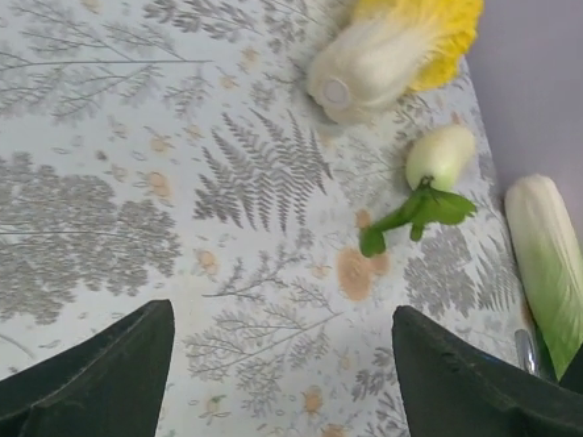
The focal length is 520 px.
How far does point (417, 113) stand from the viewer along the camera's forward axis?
598mm

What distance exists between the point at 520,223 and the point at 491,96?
19.7 cm

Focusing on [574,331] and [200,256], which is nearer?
[200,256]

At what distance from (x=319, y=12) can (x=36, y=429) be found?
1.628 ft

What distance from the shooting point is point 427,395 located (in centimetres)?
11.2

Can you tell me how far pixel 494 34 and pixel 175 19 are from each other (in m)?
0.543

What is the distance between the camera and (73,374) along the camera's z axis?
3.51 inches

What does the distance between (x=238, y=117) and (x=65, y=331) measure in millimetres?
202

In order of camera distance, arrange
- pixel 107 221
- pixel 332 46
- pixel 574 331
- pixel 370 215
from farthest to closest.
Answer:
pixel 574 331 → pixel 370 215 → pixel 332 46 → pixel 107 221

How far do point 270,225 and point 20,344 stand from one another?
7.57 inches

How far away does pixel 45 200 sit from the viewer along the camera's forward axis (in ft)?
0.901

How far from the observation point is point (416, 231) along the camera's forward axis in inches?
18.38

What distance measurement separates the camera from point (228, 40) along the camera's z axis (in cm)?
40.6

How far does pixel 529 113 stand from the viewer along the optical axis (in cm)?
72.6

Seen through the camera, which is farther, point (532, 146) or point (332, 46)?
point (532, 146)

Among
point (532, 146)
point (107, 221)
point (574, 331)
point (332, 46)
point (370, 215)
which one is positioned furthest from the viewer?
point (532, 146)

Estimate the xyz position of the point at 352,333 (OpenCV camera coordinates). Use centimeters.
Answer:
(5.0, 9.6, 42.3)

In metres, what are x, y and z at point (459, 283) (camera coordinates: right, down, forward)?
(0.188, 0.073, 0.573)

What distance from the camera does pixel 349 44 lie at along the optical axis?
427 millimetres

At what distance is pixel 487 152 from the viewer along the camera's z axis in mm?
719

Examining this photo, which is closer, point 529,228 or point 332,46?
point 332,46

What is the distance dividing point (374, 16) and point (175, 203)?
0.256 meters

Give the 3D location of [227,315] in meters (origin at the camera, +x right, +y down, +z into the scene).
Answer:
(-0.043, 0.064, 0.339)
